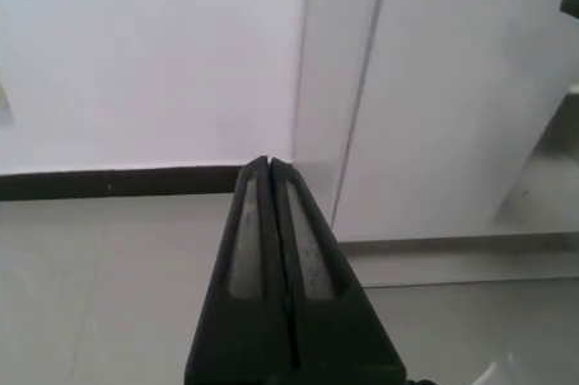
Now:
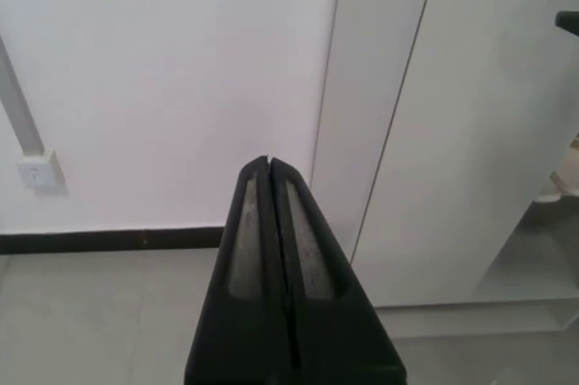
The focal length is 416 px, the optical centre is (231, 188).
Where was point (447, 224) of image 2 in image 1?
[463, 115]
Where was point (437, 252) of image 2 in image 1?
[450, 159]
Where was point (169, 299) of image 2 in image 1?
[135, 248]
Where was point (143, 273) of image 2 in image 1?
[105, 222]
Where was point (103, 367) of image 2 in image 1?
[51, 323]
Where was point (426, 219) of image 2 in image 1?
[438, 106]
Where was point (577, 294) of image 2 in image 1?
out of view
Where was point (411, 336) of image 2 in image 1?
[418, 286]
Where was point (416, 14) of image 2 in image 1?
out of view
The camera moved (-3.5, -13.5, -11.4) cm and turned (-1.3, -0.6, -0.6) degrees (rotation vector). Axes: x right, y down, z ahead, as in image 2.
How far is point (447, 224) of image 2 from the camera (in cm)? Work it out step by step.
Match in image 1: (463, 115)
Lens distortion: small
Without the rotation = (463, 115) rotated by (1.3, 0.6, 0.6) degrees = (471, 107)
Parallax in y = 107 - 224 = -117 px
Pixels from centre = 107 - 188 = -81 px
Depth = (focal length * move down - pixels from centre * move ahead) / parallax = (416 * (-13.5) - (-81) * (-11.4)) / (-117) = (-5616 - 923.4) / (-117) = -6539.4 / (-117) = 55.9 cm
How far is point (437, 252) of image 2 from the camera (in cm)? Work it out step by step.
Match in image 1: (450, 159)
Lens distortion: small
Without the rotation = (450, 159) rotated by (1.3, 0.6, 0.6) degrees = (456, 152)
Parallax in y = 152 - 252 = -100 px
Pixels from centre = 152 - 188 = -36 px
Depth = (focal length * move down - pixels from centre * move ahead) / parallax = (416 * (-13.5) - (-36) * (-11.4)) / (-100) = (-5616 - 410.4) / (-100) = -6026.4 / (-100) = 60.3 cm
